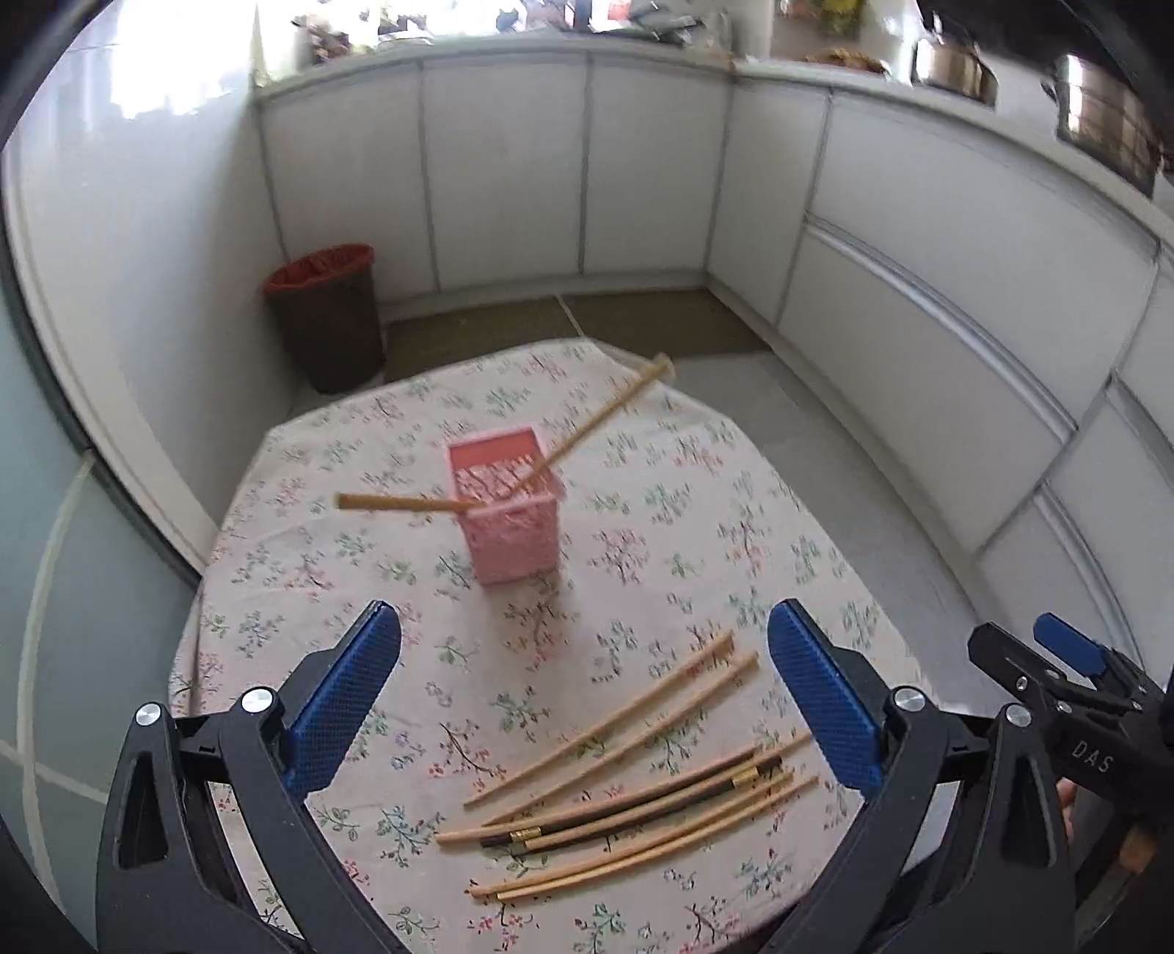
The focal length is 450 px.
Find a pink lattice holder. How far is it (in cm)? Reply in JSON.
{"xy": [511, 538], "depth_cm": 32.1}
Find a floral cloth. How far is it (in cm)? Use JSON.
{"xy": [687, 534], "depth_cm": 40.1}
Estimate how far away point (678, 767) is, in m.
0.265
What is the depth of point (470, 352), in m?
1.049
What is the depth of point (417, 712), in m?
0.282
